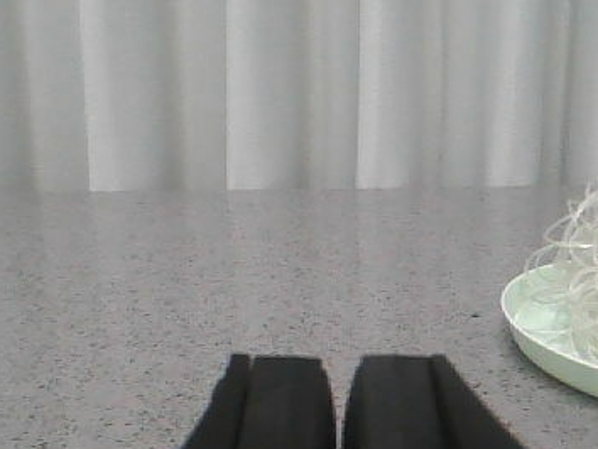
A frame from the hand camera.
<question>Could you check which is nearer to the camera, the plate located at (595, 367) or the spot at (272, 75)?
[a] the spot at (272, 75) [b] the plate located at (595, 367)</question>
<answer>[b]</answer>
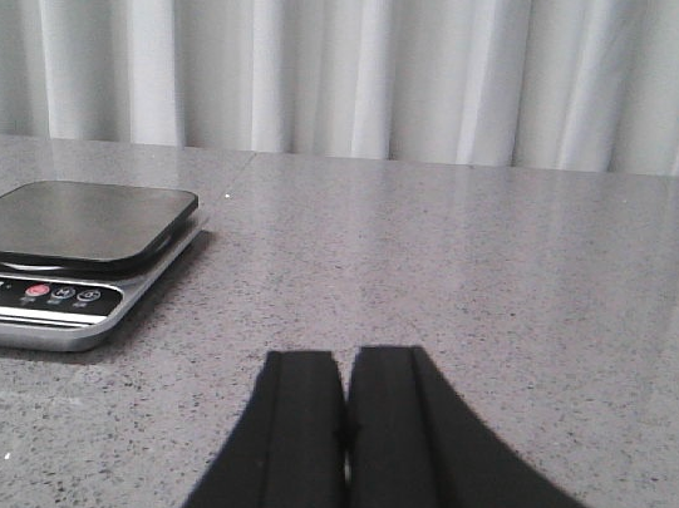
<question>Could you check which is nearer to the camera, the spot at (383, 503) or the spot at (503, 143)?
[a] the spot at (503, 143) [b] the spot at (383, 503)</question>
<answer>[b]</answer>
